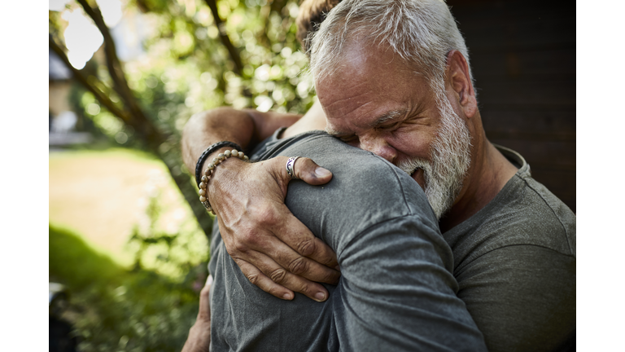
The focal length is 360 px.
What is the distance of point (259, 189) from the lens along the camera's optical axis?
105 cm

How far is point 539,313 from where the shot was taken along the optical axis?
103 centimetres

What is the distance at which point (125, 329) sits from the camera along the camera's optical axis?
10.8ft

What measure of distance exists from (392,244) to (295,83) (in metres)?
2.46

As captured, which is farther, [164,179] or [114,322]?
[164,179]

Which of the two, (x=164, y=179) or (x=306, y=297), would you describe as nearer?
(x=306, y=297)

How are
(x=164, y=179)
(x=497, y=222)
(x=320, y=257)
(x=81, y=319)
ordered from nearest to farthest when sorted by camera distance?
(x=320, y=257) → (x=497, y=222) → (x=81, y=319) → (x=164, y=179)

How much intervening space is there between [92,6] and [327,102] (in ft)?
9.27

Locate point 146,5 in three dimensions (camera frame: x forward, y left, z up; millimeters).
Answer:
(4113, 1879, 1925)

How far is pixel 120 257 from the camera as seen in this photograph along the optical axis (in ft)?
17.5

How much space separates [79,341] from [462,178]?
3542 mm

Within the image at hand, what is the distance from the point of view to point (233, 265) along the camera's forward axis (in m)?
1.14

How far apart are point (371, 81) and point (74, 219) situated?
663 cm

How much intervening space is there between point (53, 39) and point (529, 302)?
3.78 m

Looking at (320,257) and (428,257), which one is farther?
(320,257)

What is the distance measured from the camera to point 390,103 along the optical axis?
125cm

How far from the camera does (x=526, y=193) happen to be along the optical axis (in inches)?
50.1

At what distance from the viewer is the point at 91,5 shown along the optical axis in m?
3.05

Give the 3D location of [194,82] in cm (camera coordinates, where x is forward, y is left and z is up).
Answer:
(410, 133, 105)

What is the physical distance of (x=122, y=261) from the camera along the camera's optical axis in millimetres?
5250

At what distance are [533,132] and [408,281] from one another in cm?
279

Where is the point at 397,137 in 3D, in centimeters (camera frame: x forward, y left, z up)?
(132, -31, 14)

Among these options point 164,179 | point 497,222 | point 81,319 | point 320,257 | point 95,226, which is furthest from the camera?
point 95,226
